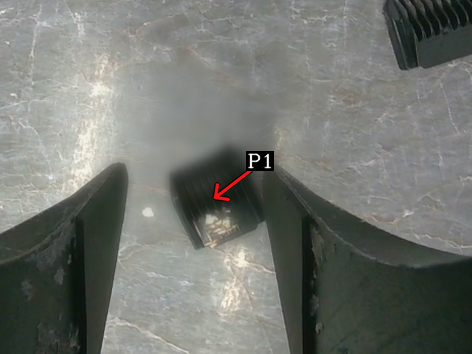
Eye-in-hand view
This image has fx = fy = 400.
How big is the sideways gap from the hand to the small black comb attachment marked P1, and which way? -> 1.1 centimetres right.
